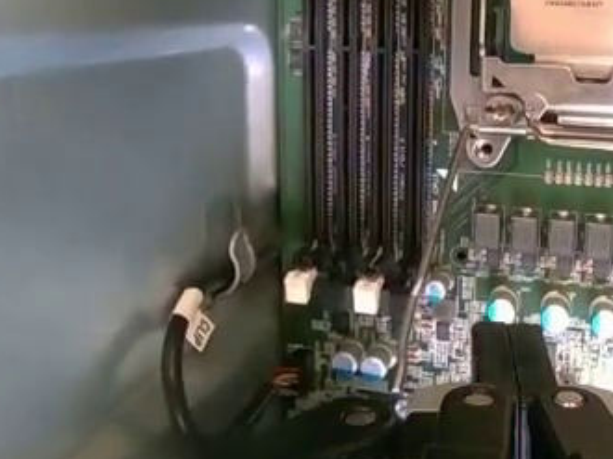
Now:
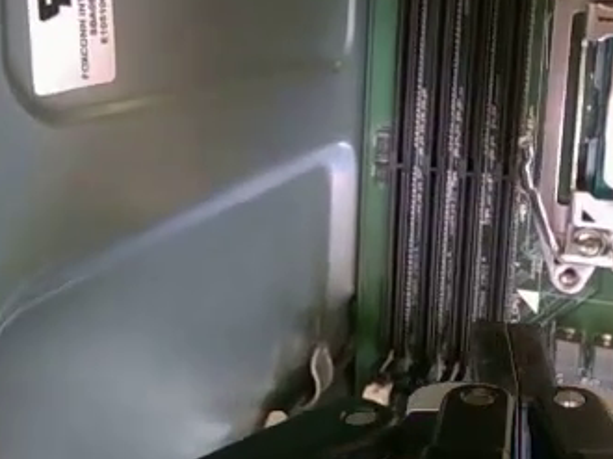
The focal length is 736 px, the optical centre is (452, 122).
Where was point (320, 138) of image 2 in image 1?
[230, 14]
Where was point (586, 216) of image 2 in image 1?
[496, 82]
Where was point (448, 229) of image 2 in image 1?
[365, 111]
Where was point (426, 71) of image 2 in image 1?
out of view
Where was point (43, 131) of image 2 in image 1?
out of view
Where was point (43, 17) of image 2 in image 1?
out of view
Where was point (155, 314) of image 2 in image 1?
[36, 146]
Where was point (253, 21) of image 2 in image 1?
out of view
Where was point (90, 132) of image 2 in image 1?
out of view
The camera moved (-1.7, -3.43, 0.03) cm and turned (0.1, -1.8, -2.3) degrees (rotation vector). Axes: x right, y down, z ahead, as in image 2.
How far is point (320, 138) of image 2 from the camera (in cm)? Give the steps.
In image 1: (230, 14)
Lens distortion: small
Without the rotation = (230, 14) rotated by (-0.1, 1.8, 2.3) degrees = (259, 8)
Shift in y = 8 - 138 = -130 px
Pixels from centre = 8 - 122 = -114 px
Depth = (focal length × move down - pixels from centre × move ahead) / shift = (736 × (-3.43) - (-114) × 0.03) / (-130) = (-2524.48 - (-3.42)) / (-130) = -2521.06 / (-130) = 19.4 cm
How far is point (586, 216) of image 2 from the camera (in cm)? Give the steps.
In image 1: (496, 82)
Lens distortion: small
Without the rotation = (496, 82) rotated by (-0.1, 1.8, 2.3) degrees = (521, 85)
Shift in y = 85 - 216 = -131 px
Pixels from centre = 85 - 122 = -37 px
Depth = (focal length × move down - pixels from centre × move ahead) / shift = (736 × (-3.43) - (-37) × 0.03) / (-131) = (-2524.48 - (-1.11)) / (-131) = -2523.37 / (-131) = 19.3 cm
